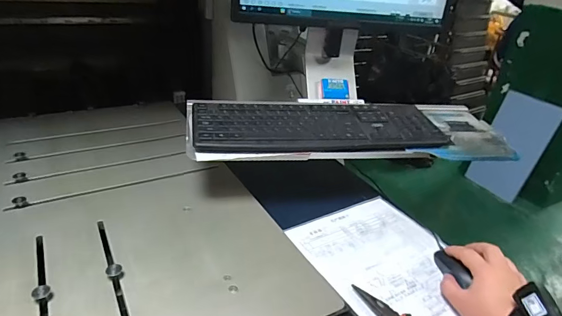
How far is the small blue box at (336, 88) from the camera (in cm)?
80.5
